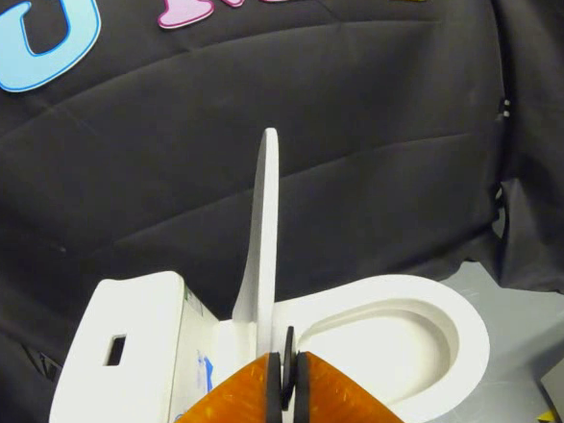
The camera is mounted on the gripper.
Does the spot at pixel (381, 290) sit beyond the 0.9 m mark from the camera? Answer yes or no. No.
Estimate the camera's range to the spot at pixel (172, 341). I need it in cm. Approximately 39.5 cm.
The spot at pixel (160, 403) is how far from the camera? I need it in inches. Approximately 11.3 in.
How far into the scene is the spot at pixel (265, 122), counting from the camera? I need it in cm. Approximately 68.5 cm.
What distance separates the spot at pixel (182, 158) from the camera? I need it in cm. Approximately 67.3 cm.
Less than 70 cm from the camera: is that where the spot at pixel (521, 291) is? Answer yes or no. No.
